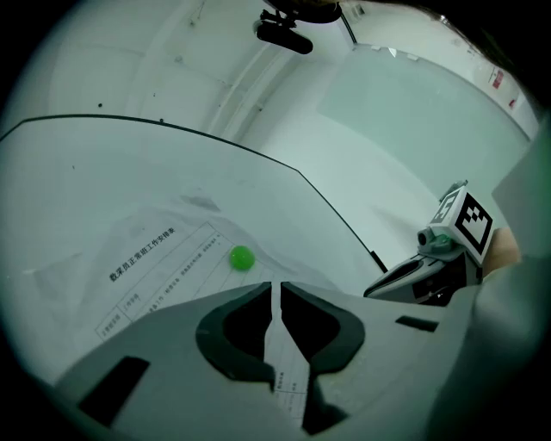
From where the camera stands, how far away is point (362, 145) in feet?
2.78

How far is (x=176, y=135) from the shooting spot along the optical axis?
0.28m

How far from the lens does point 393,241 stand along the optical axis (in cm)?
74.3

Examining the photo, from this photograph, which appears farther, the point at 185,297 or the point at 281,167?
the point at 281,167

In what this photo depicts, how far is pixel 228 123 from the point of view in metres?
1.63

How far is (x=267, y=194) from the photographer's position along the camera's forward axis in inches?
12.54

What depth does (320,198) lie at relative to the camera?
0.62 meters

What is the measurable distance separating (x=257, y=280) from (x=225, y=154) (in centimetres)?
37.3

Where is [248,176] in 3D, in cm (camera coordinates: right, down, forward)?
(-7.6, -11.5, 33.6)

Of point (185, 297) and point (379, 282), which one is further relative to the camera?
point (379, 282)

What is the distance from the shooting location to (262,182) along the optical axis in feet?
1.18

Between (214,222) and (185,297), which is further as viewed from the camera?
(214,222)

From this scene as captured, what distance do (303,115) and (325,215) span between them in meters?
1.34

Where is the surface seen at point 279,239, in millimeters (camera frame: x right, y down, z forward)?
(5, 35, 216)

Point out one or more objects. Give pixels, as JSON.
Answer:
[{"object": "printed sheet", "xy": [156, 254]}]

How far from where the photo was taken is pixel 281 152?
1400mm

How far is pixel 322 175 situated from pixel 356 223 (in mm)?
512

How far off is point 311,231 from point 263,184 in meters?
0.18
